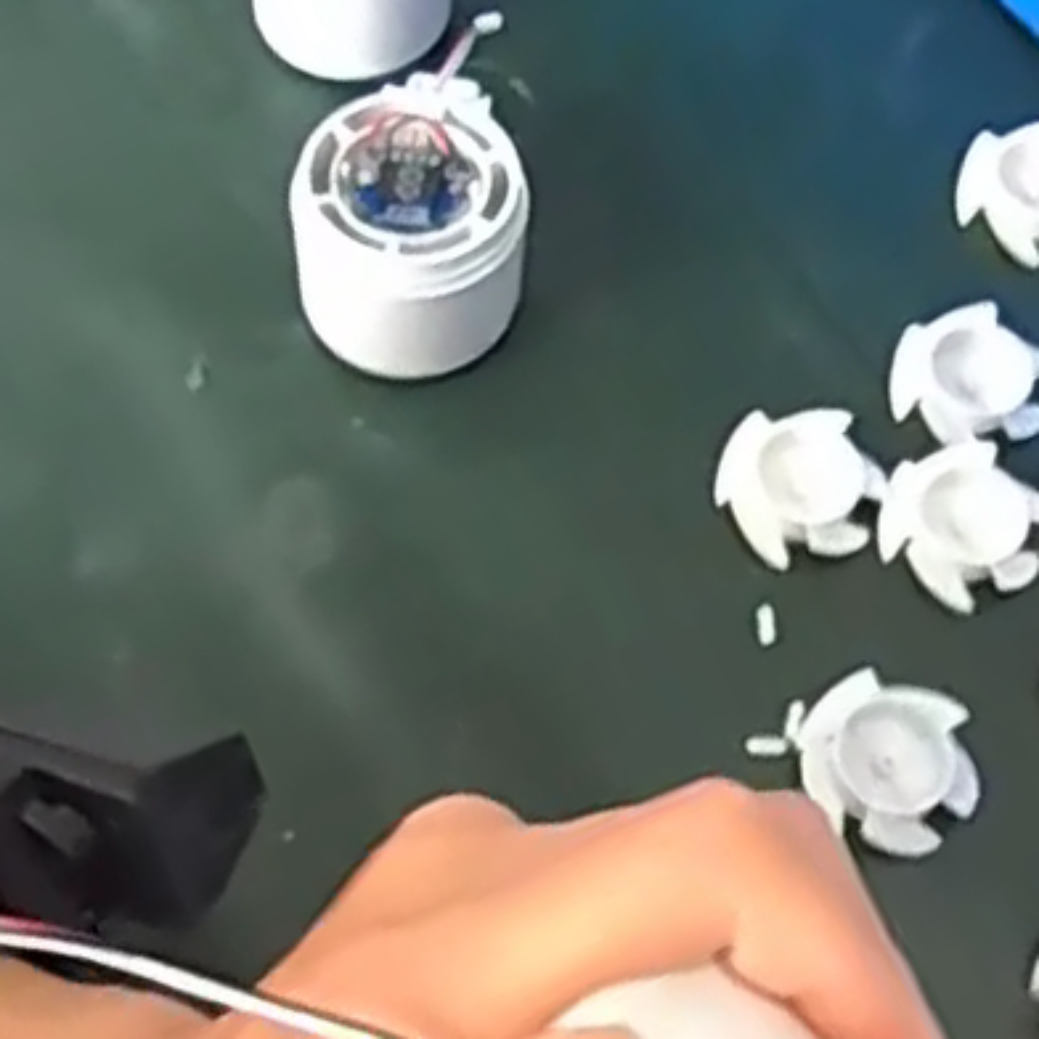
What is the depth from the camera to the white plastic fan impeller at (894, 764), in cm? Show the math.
Opposite edges: (797, 768), (977, 769)
Real span across the view ~ 4.3 cm
Span in the image = sqrt((977 - 797)**2 + (769 - 768)**2) = 180 px
Focal length ~ 1670 px
Depth = focal length * real span / span in the image = 1670 * 4.3 / 180 = 39.9 cm
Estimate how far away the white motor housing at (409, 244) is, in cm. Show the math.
Opposite edges: (417, 72), (417, 381)
Real span across the view ~ 8.1 cm
Span in the image = 381 - 72 = 309 px
Depth = focal length * real span / span in the image = 1670 * 8.1 / 309 = 43.8 cm
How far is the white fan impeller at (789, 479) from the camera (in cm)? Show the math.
Opposite edges: (713, 484), (885, 484)
Real span across the view ~ 4.4 cm
Span in the image = 885 - 713 = 172 px
Depth = focal length * real span / span in the image = 1670 * 4.4 / 172 = 42.7 cm
